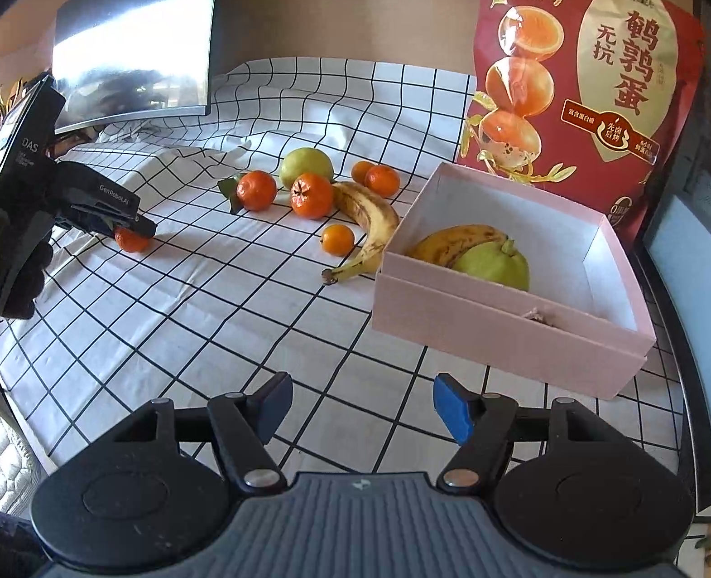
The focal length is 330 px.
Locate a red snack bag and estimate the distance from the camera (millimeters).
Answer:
(584, 84), 237 millimeters

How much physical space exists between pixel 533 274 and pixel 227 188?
1.198 feet

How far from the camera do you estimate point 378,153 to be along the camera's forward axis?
0.437 m

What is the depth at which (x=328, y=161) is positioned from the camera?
37.8 centimetres

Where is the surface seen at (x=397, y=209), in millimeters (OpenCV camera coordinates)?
(48, -92, 383)

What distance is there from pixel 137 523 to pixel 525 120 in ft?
1.339

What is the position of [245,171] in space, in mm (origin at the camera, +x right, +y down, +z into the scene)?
(-162, -174, 461)

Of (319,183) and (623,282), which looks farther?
(319,183)

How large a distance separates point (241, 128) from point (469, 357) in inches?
19.71

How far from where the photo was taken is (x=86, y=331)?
22.1 centimetres

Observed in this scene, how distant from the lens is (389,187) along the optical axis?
38.7 cm

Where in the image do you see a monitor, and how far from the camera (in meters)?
(132, 61), 0.423 meters

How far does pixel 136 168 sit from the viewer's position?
394 mm

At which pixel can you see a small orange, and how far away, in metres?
(338, 240), 0.295 metres

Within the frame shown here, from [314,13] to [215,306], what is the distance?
0.475m

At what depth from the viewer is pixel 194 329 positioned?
0.763 feet

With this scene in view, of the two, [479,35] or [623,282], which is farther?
[479,35]

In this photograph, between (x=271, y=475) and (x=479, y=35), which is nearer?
(x=271, y=475)

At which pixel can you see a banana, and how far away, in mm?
(453, 245), 270 mm

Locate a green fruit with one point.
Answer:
(494, 265)

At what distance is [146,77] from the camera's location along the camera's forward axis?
1.411ft

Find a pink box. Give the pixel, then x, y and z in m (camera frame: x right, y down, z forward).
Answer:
(494, 320), at (0.085, 0.019, 0.196)

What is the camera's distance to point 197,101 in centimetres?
41.5
